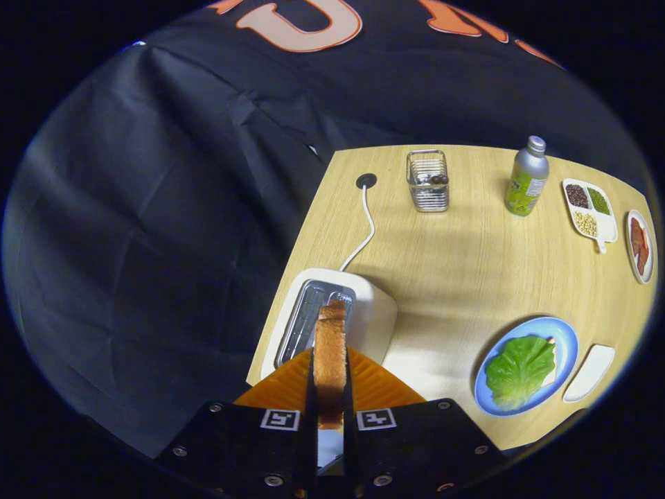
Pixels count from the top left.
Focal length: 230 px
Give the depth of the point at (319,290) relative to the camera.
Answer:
about 302 mm
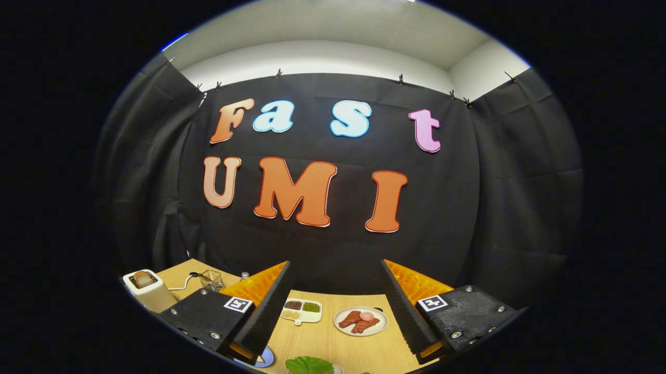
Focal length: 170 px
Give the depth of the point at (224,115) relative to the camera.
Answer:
about 835 mm
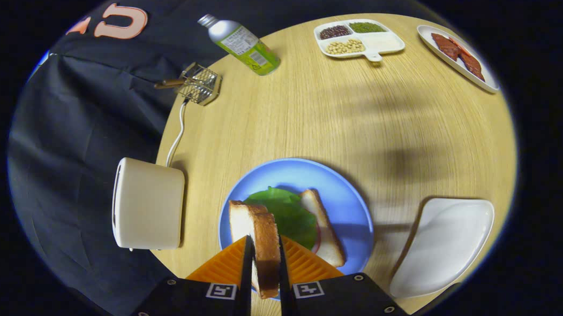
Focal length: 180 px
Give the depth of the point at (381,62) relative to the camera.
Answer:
about 205 mm
